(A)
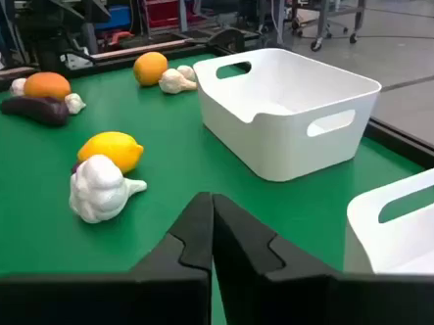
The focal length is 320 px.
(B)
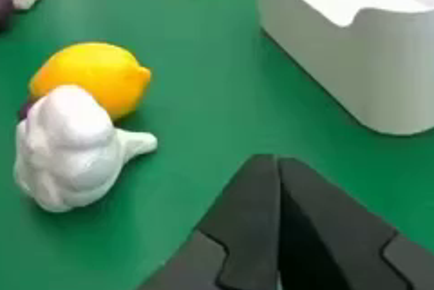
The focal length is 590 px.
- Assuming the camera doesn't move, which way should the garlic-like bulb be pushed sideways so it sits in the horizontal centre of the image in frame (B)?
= right
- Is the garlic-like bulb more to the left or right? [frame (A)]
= left
